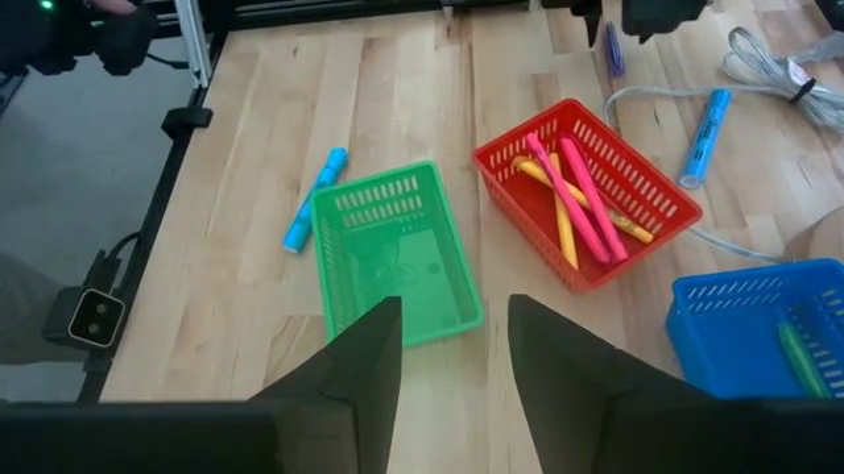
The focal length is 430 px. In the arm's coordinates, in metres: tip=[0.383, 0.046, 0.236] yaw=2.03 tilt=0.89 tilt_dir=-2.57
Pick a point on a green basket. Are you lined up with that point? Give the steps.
Green basket: at (391, 254)
Spot straight below the gripper: (477, 426)
Gap right in the image ~ -0.069 m
Gap up in the image ~ 0.149 m
Image right, in the arm's axes = (cos(yaw), sin(yaw)) = (cos(2.03), sin(2.03)) = (-0.443, 0.896)
Image up, in the arm's axes = (-sin(yaw), cos(yaw)) = (-0.896, -0.443)
Move = gap right * image right + gap up * image up = -0.069 * (-0.443, 0.896) + 0.149 * (-0.896, -0.443) = (-0.103, -0.128) m
New position = tip + move = (0.383, 0.046) + (-0.103, -0.128) = (0.280, -0.082) m
Distance to move = sqrt((-0.103)**2 + (-0.128)**2) = 0.164 m
Lined up (within 0.02 m)? 0.164 >= 0.02, so no
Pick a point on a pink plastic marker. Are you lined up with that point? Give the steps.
Pink plastic marker: at (575, 212)
Spot straight below the gripper: (477, 426)
Gap right in the image ~ 0.096 m
Gap up in the image ~ 0.162 m
Image right, in the arm's axes = (cos(yaw), sin(yaw)) = (cos(2.03), sin(2.03)) = (-0.443, 0.896)
Image up, in the arm's axes = (-sin(yaw), cos(yaw)) = (-0.896, -0.443)
Move = gap right * image right + gap up * image up = 0.096 * (-0.443, 0.896) + 0.162 * (-0.896, -0.443) = (-0.188, 0.014) m
New position = tip + move = (0.383, 0.046) + (-0.188, 0.014) = (0.195, 0.060) m
Distance to move = sqrt((-0.188)**2 + 0.014**2) = 0.189 m
Lined up (within 0.02 m)? 0.189 >= 0.02, so no
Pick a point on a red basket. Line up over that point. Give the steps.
Red basket: at (640, 192)
Spot straight below the gripper: (477, 426)
Gap right in the image ~ 0.151 m
Gap up in the image ~ 0.176 m
Image right, in the arm's axes = (cos(yaw), sin(yaw)) = (cos(2.03), sin(2.03)) = (-0.443, 0.896)
Image up, in the arm's axes = (-sin(yaw), cos(yaw)) = (-0.896, -0.443)
Move = gap right * image right + gap up * image up = 0.151 * (-0.443, 0.896) + 0.176 * (-0.896, -0.443) = (-0.225, 0.057) m
New position = tip + move = (0.383, 0.046) + (-0.225, 0.057) = (0.158, 0.103) m
Distance to move = sqrt((-0.225)**2 + 0.057**2) = 0.232 m
Lined up before the move (within 0.02 m)? 0.232 >= 0.02, so no
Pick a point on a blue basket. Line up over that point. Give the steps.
Blue basket: at (731, 304)
Spot straight below the gripper: (477, 426)
Gap right in the image ~ 0.200 m
Gap up in the image ~ 0.080 m
Image right, in the arm's axes = (cos(yaw), sin(yaw)) = (cos(2.03), sin(2.03)) = (-0.443, 0.896)
Image up, in the arm's axes = (-sin(yaw), cos(yaw)) = (-0.896, -0.443)
Move = gap right * image right + gap up * image up = 0.200 * (-0.443, 0.896) + 0.080 * (-0.896, -0.443) = (-0.160, 0.144) m
New position = tip + move = (0.383, 0.046) + (-0.160, 0.144) = (0.223, 0.190) m
Distance to move = sqrt((-0.160)**2 + 0.144**2) = 0.215 m
Lined up before the move (within 0.02 m)? 0.215 >= 0.02, so no
